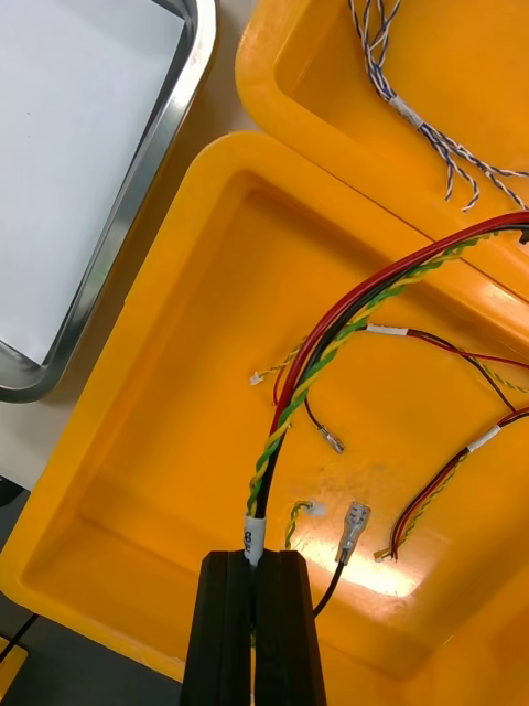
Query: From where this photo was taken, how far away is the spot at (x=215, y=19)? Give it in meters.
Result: The range from the camera to the spot at (x=215, y=19) is 0.190 m.
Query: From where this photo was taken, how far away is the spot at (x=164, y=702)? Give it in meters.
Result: The range from the camera to the spot at (x=164, y=702) is 1.243 m.
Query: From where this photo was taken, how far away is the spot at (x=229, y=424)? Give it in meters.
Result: The range from the camera to the spot at (x=229, y=424) is 0.287 m.
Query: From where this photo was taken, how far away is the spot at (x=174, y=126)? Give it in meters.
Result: The range from the camera to the spot at (x=174, y=126) is 0.205 m.
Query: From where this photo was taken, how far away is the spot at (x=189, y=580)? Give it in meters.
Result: The range from the camera to the spot at (x=189, y=580) is 0.328 m.
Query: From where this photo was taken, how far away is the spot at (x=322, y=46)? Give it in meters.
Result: The range from the camera to the spot at (x=322, y=46) is 0.215 m.
